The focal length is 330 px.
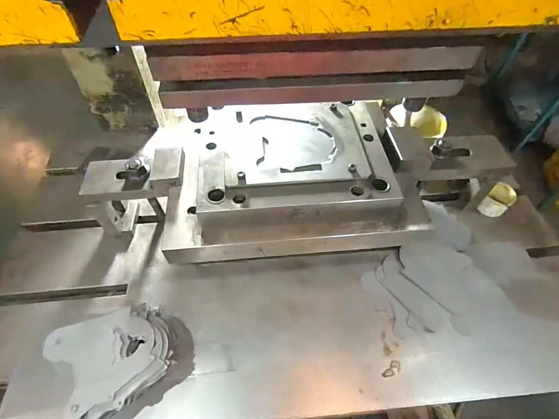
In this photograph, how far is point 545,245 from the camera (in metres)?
0.695

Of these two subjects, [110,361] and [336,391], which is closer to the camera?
[110,361]

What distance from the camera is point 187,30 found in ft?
0.617

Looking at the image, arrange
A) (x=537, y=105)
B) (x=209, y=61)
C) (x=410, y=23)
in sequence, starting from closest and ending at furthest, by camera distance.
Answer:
(x=410, y=23)
(x=209, y=61)
(x=537, y=105)

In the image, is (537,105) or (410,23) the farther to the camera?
(537,105)

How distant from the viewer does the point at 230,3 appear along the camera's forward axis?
0.589 feet

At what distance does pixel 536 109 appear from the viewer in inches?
81.48

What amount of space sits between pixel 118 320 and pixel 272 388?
265mm

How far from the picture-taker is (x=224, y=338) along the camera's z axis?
22.36 inches

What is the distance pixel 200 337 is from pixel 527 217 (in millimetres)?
718

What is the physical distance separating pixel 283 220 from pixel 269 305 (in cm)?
17.7

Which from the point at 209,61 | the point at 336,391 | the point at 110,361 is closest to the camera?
the point at 209,61

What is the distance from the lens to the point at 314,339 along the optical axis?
56.8cm

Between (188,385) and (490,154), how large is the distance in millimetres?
690

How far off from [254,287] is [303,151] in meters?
0.264

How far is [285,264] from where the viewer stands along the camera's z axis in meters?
0.631

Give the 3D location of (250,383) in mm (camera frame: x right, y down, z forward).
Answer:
(-47, 283, 532)

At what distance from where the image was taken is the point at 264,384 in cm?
53.2

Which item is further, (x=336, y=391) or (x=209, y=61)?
(x=336, y=391)

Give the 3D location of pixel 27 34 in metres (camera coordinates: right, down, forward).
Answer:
(-0.139, -0.096, 0.180)

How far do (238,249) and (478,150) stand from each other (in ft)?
1.667

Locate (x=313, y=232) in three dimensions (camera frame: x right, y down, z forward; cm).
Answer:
(5.6, 3.8, 53.9)

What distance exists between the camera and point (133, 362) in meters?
0.464
